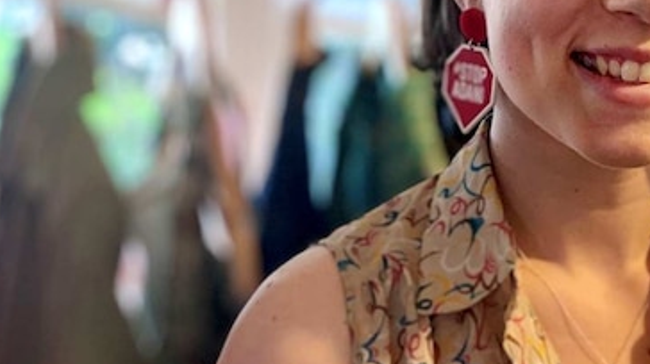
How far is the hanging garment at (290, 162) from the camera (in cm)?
99.9
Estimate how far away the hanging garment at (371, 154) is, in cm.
95.2
